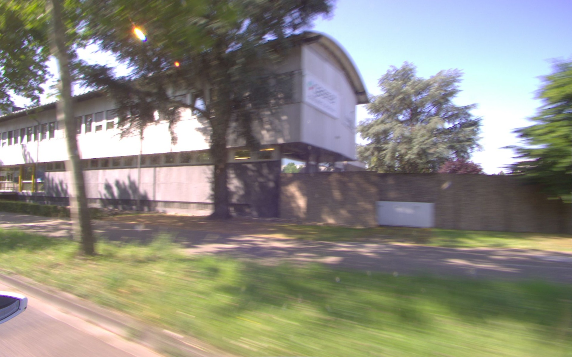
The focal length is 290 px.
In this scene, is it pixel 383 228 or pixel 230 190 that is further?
pixel 230 190

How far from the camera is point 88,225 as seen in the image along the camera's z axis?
538 cm

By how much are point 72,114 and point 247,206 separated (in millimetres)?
11293

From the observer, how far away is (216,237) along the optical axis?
31.3 feet

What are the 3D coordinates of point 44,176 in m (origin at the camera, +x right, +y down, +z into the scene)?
(-23.85, -0.74, 28.81)

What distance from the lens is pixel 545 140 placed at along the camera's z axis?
10027 millimetres

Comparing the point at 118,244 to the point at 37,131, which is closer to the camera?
the point at 118,244

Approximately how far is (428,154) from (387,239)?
27252mm

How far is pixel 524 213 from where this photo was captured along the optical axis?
40.3 ft

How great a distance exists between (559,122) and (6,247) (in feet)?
57.7

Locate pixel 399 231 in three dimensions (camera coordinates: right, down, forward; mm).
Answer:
(4678, 1879, 12048)

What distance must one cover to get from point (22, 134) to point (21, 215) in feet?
60.0

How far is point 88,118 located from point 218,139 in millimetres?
19149

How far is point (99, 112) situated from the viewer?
2290 centimetres

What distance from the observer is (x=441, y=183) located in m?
13.0

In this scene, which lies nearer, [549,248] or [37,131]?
[549,248]

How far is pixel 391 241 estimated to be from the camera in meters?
9.26

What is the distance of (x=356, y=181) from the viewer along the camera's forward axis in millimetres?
13313

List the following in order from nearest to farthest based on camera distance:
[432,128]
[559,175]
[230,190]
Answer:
[559,175]
[230,190]
[432,128]

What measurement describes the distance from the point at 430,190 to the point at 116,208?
842 inches

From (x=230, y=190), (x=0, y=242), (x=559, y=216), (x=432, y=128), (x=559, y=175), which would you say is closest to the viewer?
(x=0, y=242)

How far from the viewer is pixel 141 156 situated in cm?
2086

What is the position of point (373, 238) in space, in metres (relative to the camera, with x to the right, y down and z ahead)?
(2.93, 1.76, 9.84)
